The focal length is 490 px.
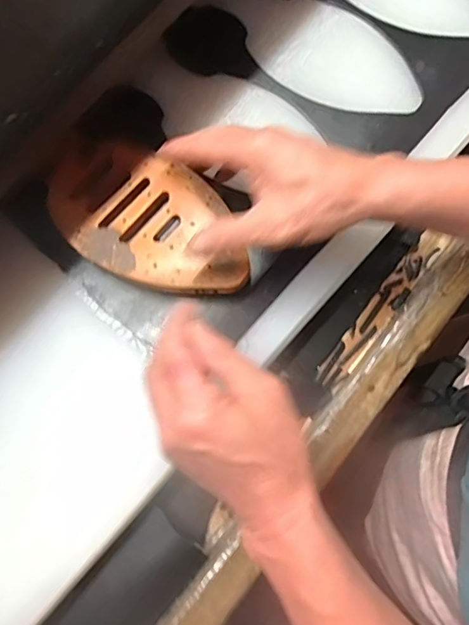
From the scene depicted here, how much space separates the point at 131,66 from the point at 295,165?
0.730 feet

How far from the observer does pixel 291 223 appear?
0.316 metres

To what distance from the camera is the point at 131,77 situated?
43.9 cm

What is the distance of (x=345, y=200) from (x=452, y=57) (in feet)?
0.753

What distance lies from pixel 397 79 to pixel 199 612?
18.01 inches

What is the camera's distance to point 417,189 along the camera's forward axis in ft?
1.022

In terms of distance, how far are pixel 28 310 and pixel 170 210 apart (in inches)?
6.51

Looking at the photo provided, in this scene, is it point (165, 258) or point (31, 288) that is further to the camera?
point (31, 288)

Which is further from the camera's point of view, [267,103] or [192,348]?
[267,103]

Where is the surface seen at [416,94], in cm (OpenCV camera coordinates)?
(15.7, -18.8, 42.4)

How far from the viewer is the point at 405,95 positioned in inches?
16.67

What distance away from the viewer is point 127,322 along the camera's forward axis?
0.377 meters

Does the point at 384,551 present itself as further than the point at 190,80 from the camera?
Yes

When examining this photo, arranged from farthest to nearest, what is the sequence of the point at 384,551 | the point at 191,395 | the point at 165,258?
the point at 384,551
the point at 165,258
the point at 191,395

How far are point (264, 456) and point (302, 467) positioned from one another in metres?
0.026

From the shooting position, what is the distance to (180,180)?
1.259ft

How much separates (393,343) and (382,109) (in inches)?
7.94

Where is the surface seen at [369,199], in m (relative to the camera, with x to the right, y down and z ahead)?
(0.086, -0.072, 0.312)

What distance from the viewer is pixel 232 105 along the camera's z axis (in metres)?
0.429

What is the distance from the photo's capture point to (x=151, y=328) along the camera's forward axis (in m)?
0.375

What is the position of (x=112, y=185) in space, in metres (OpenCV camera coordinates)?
(-0.095, -0.099, 0.383)

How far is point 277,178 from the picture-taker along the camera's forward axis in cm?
31.6

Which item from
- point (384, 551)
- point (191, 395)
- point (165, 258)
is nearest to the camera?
point (191, 395)
